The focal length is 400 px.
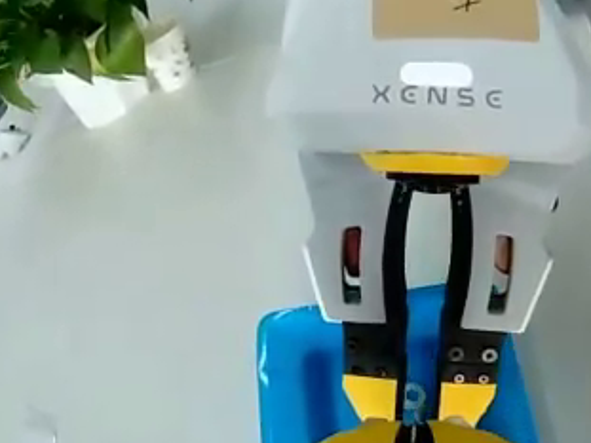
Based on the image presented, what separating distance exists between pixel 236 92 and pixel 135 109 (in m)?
0.161

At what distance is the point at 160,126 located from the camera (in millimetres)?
446

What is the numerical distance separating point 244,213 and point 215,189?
4.6 cm

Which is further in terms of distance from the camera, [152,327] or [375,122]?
[152,327]

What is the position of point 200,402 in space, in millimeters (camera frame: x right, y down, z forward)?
(-67, 112, 237)

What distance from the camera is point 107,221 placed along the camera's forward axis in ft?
1.225

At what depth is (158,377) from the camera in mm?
257

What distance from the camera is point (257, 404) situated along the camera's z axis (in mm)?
226

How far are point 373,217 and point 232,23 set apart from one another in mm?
566

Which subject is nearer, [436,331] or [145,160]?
[436,331]

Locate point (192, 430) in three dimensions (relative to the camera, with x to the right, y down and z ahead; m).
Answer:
(-0.073, 0.128, 0.227)

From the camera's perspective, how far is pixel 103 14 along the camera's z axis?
0.353 metres

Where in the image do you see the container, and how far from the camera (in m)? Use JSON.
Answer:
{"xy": [293, 392], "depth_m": 0.203}

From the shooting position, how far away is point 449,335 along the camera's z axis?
0.126 m

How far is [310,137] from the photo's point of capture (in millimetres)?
67

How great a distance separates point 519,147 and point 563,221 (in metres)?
0.232

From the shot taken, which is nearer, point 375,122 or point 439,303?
point 375,122

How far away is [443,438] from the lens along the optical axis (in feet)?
0.299
